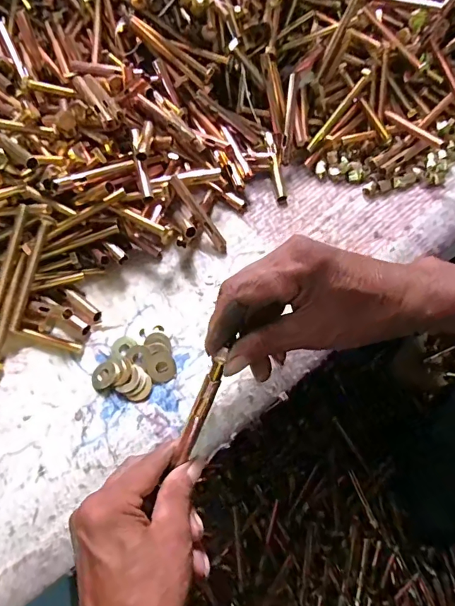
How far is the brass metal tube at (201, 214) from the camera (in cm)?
43.6
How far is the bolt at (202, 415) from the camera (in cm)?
29.8
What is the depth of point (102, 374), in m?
0.372
